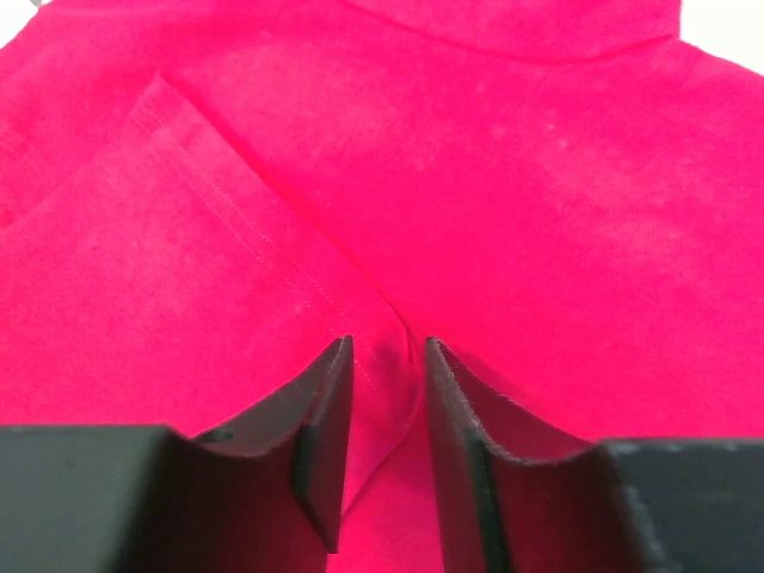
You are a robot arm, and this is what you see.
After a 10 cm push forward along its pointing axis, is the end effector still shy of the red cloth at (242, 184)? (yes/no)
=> no
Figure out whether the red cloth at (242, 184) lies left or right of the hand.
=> left
